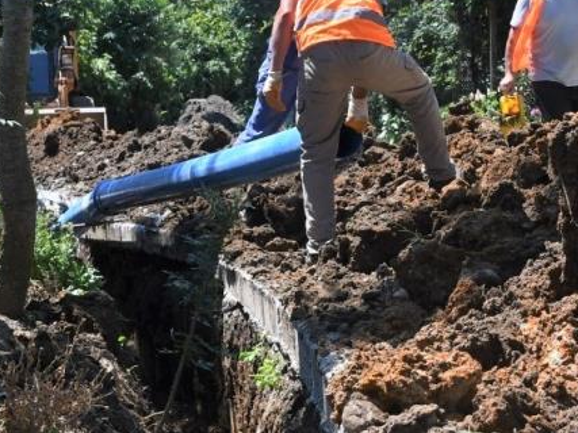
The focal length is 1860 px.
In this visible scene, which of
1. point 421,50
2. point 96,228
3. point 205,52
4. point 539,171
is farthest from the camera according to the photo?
point 205,52

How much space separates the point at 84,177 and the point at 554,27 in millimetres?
7012

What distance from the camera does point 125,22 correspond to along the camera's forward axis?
35.9 meters

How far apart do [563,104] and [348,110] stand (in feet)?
6.46

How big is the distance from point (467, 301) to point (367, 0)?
1.92 metres

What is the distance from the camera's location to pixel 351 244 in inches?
359

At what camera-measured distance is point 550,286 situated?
7421 mm

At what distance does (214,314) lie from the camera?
10.8m

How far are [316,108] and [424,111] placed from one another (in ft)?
2.12

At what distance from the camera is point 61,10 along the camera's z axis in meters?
17.7

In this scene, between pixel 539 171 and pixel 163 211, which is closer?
pixel 539 171

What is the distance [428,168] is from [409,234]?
83 centimetres

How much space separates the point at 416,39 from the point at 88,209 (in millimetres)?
14386

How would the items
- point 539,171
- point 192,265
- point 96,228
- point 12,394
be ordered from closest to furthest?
point 12,394 < point 539,171 < point 192,265 < point 96,228

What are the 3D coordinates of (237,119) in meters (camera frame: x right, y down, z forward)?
(-0.55, -1.04, 19.85)

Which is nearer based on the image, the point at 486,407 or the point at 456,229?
the point at 486,407

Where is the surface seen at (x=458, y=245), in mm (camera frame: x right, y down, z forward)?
(782, 134, 8566)

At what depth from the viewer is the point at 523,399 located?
597 cm

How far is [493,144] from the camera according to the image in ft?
35.3

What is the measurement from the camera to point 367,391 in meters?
6.46

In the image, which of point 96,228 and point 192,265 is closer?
point 192,265

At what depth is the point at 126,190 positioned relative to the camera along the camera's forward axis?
12672 millimetres

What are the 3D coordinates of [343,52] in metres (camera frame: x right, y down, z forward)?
(0.26, -0.79, 8.94)
